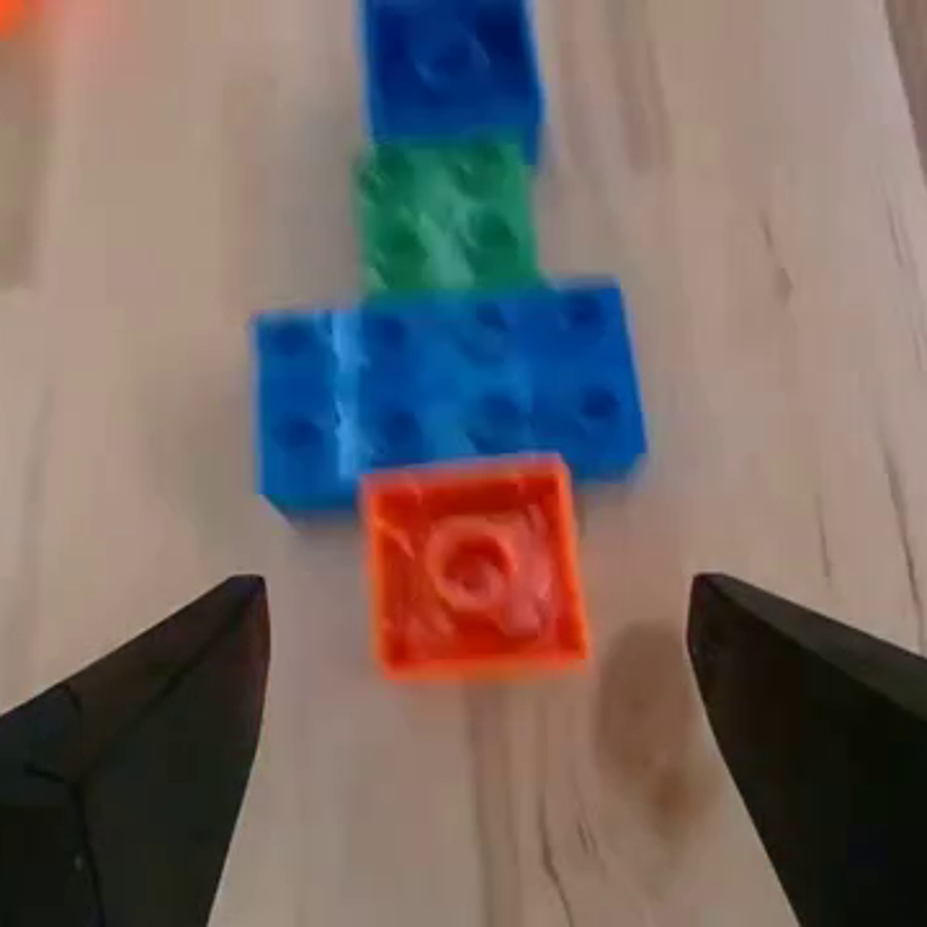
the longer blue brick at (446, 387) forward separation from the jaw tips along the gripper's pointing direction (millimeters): 39
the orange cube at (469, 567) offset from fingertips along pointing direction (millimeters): 23
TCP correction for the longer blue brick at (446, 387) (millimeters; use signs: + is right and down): (-4, -19)
